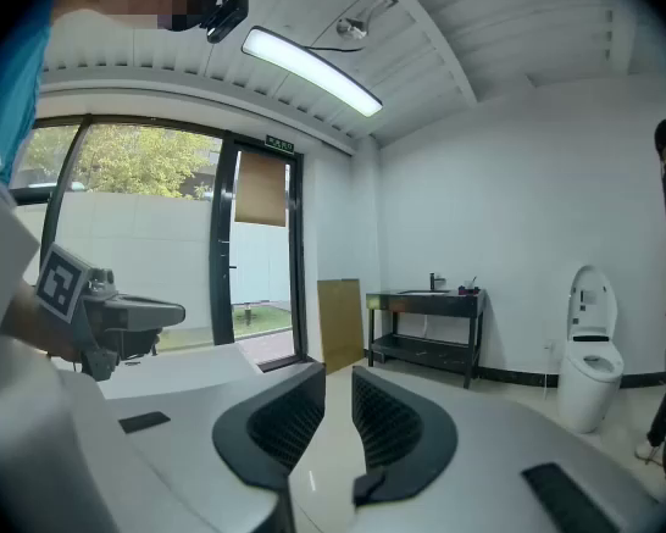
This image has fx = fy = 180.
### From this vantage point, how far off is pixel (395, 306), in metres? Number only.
1.55

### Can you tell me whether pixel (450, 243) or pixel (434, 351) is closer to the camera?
pixel (434, 351)

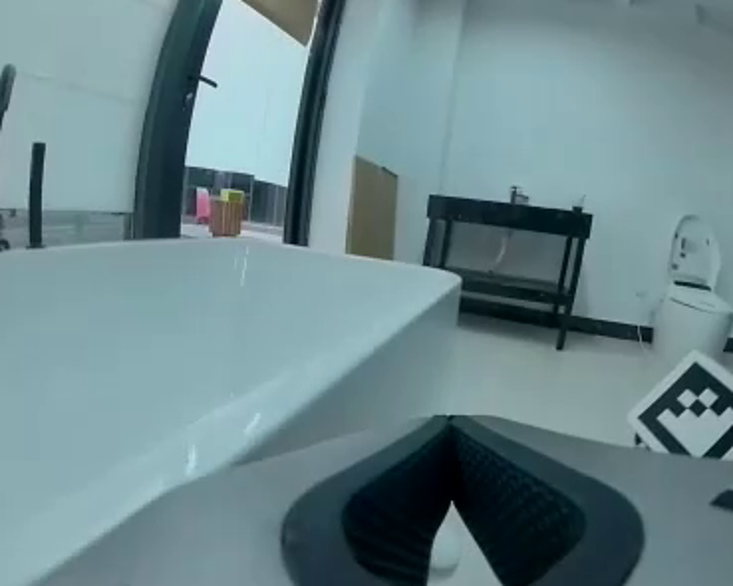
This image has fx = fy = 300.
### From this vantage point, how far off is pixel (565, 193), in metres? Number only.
1.81

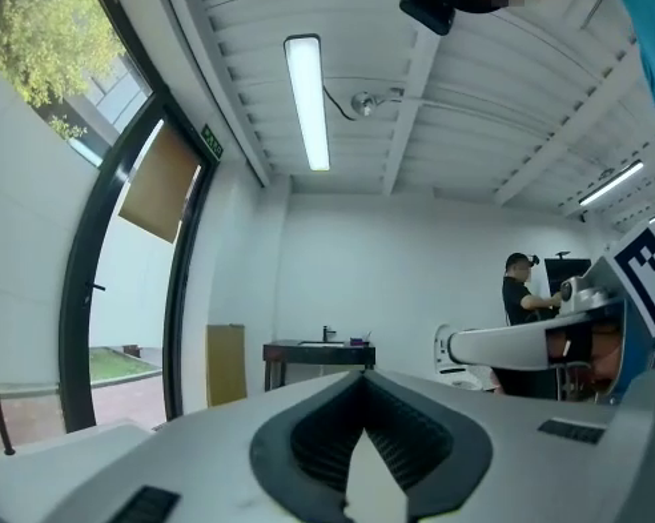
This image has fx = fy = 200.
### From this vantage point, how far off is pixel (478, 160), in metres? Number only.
1.98

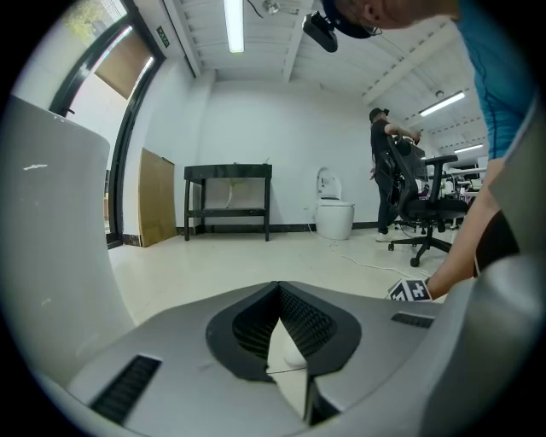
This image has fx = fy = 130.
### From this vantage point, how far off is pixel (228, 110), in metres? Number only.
1.72

